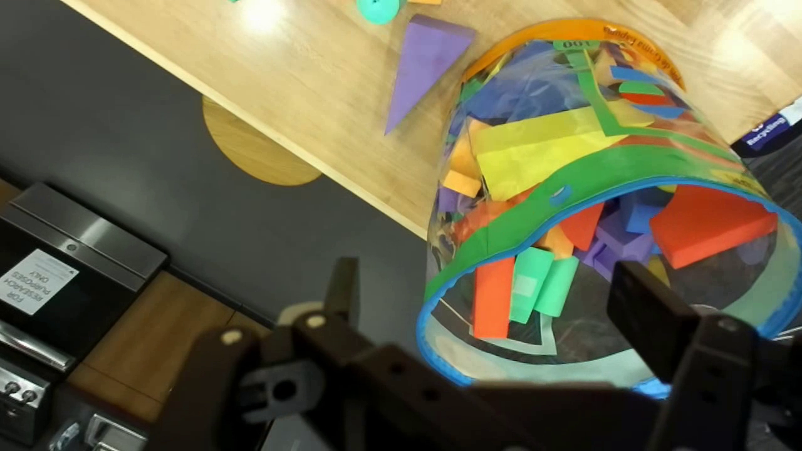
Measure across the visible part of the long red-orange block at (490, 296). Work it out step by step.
Actual span ≈ 3.8 cm
Edge pixels: (474, 295), (510, 299)
Apparent span = √((510 − 474)² + (299 − 295)²) = 36 px
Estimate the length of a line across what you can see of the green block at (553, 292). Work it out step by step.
Actual span ≈ 7.0 cm
Edge pixels: (545, 314), (566, 259)
Apparent span = √((566 − 545)² + (314 − 259)²) = 59 px
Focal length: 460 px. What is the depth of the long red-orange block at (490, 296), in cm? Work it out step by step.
Depth = focal length × actual span ÷ apparent span = 460 × 3.8 ÷ 36 = 48.6 cm
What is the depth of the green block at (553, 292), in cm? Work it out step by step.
Depth = focal length × actual span ÷ apparent span = 460 × 7.0 ÷ 59 = 54.6 cm
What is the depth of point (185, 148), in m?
2.13
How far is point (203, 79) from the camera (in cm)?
65.6
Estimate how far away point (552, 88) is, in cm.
42.1
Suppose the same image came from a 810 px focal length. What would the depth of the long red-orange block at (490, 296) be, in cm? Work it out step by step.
Depth = focal length × actual span ÷ apparent span = 810 × 3.8 ÷ 36 = 85.5 cm
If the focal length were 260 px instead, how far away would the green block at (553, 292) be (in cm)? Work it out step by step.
Depth = focal length × actual span ÷ apparent span = 260 × 7.0 ÷ 59 = 30.8 cm
